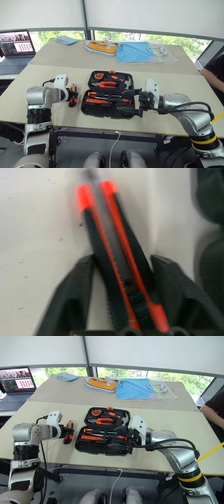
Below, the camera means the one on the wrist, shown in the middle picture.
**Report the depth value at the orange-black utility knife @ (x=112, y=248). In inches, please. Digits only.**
3.7

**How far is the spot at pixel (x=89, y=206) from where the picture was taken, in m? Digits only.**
0.097

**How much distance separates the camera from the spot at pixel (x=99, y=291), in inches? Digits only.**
3.7

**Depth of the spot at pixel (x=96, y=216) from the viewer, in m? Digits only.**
0.096

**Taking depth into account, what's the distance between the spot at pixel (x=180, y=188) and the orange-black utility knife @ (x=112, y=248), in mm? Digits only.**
79

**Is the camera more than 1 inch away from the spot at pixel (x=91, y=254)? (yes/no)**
Yes.

